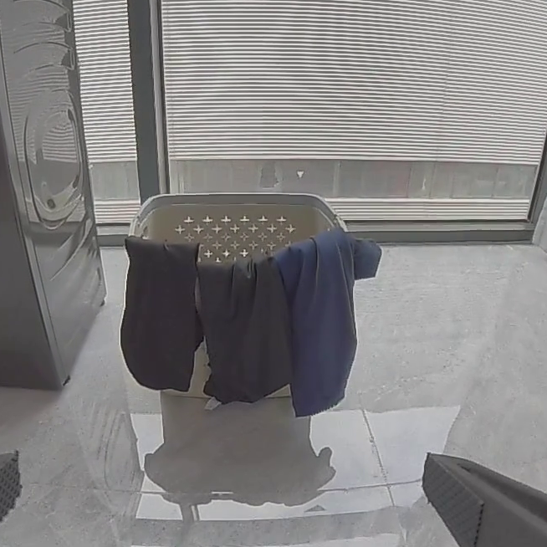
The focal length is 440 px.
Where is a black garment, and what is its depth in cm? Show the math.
Location: (161, 332)
Edge pixels: (124, 312), (196, 316)
Apparent size = sqrt((196 - 124)**2 + (316 - 312)**2) = 72 px
Actual size ~ 12.2 cm
Distance from the camera = focal length * actual size / apparent size = 440 * 12.2 / 72 = 74.6 cm
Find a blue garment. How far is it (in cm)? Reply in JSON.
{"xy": [318, 269], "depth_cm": 66.8}
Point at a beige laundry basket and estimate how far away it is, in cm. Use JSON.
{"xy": [234, 225], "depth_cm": 93.9}
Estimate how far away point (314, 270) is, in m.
0.67
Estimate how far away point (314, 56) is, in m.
1.30
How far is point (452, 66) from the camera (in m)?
1.29
